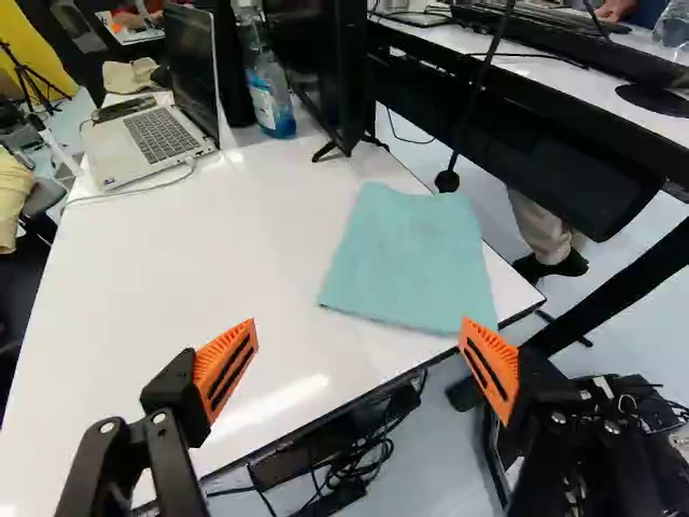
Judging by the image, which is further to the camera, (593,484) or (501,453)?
(501,453)

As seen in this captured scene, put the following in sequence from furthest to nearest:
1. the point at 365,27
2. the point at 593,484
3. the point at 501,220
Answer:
the point at 501,220 → the point at 365,27 → the point at 593,484

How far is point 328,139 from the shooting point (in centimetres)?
56.3

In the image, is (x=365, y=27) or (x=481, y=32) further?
(x=481, y=32)

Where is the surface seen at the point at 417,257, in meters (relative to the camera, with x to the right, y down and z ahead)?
(0.081, -0.014, 0.334)

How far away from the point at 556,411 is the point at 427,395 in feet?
3.209

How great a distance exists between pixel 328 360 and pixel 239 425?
9.9cm

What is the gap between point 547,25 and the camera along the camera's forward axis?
37.4 cm

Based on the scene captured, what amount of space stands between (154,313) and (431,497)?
3.113 ft

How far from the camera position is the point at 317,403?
243 mm

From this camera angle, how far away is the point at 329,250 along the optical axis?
1.190ft

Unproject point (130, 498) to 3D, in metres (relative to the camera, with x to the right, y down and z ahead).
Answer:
(-0.089, 0.091, 0.097)

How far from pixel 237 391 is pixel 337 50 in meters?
0.436

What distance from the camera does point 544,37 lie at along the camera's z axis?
378 mm

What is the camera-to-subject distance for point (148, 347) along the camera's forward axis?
0.278 metres

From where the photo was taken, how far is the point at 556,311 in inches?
44.96

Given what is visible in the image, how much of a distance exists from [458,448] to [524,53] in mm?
1062

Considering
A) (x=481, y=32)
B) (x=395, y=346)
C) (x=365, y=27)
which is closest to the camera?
(x=395, y=346)

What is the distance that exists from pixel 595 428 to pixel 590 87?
0.400m

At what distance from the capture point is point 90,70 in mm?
1081

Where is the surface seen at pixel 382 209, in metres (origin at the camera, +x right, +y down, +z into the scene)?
(0.043, -0.091, 0.394)

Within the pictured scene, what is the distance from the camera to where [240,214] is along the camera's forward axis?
16.23 inches

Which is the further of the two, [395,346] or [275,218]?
[275,218]
